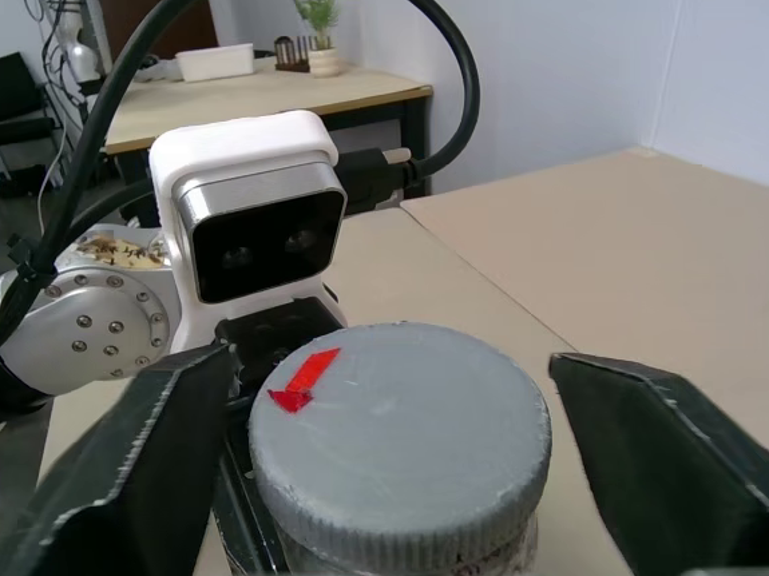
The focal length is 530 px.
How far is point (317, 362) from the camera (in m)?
0.093
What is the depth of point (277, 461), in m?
0.084
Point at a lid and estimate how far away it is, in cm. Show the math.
Location: (408, 461)
Endpoints: (253, 453), (550, 442)
Size in pixels = √((550 − 253)² + (453 − 442)²) = 297 px
Actual size ≈ 4.8 cm
Distance from the camera = focal length × actual size ÷ size in pixels = 530 × 4.8 ÷ 297 = 8.6 cm
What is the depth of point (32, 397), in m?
0.237
